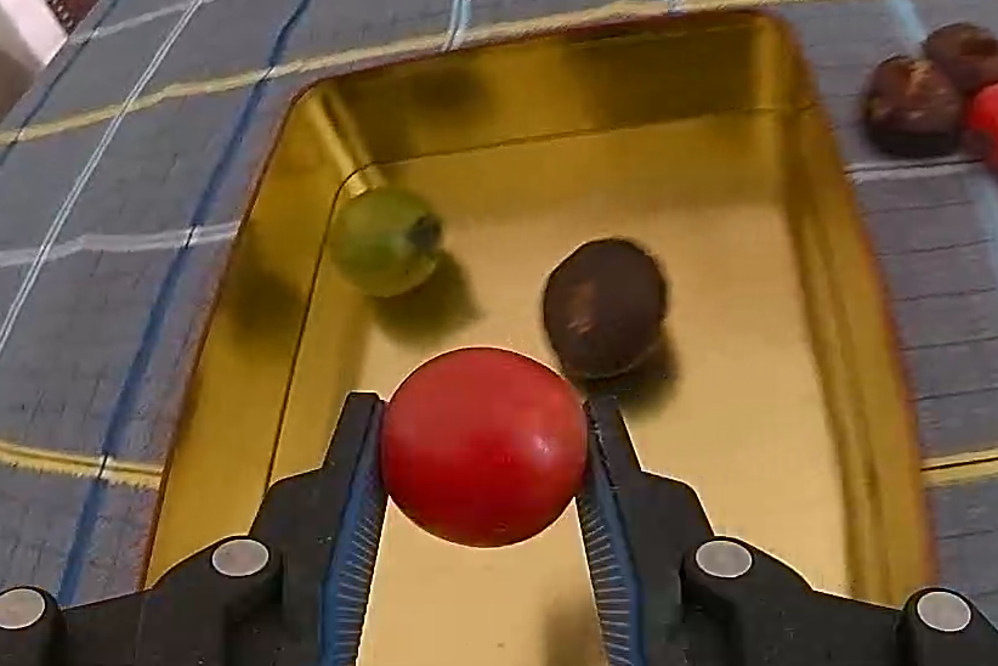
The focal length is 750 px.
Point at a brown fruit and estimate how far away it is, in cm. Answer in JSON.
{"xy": [969, 54], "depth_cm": 22.4}
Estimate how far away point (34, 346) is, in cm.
29.0
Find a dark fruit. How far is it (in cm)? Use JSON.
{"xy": [605, 300], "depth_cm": 19.6}
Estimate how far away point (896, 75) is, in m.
0.223
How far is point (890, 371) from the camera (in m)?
0.143
